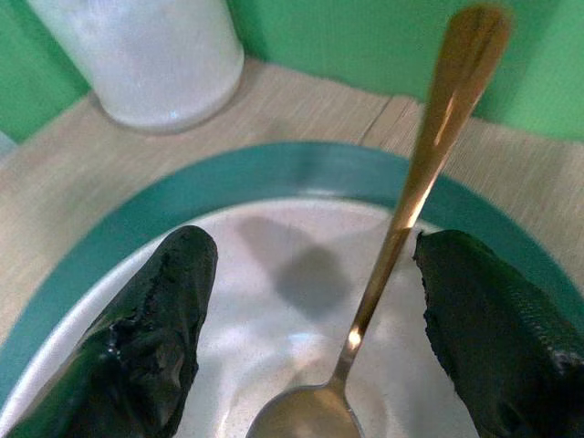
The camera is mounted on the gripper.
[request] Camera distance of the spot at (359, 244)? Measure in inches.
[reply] The distance between the lens and the spot at (359, 244) is 4.8 in.
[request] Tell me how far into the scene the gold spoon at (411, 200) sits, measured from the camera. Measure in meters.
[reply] The range from the camera to the gold spoon at (411, 200) is 0.098 m.
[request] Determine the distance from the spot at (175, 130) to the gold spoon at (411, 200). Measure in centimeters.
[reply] Measured point to point, the spot at (175, 130) and the gold spoon at (411, 200) are 19.3 cm apart.
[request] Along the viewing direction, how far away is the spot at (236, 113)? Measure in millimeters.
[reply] The spot at (236, 113) appears at a camera distance of 256 mm.
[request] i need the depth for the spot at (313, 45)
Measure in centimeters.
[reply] Seen from the camera, the spot at (313, 45) lies at a depth of 22.0 cm.
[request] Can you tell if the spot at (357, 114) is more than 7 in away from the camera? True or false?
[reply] True.
